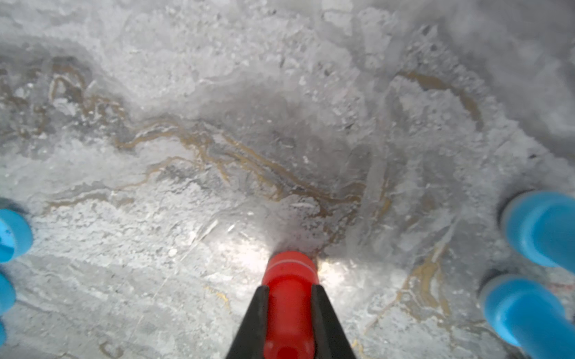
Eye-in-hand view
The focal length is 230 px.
### Which is closer: point column 503, row 121, point column 74, row 185?
That's point column 503, row 121.

### Estimate the distance from the camera to point column 237, row 21.
About 8.9 cm.

### How far off is point column 22, row 65 from whoever took this picture?
Somewhere near 10.2 cm.

### What is the depth value of point column 51, row 304?
It's roughly 13.4 cm from the lens.

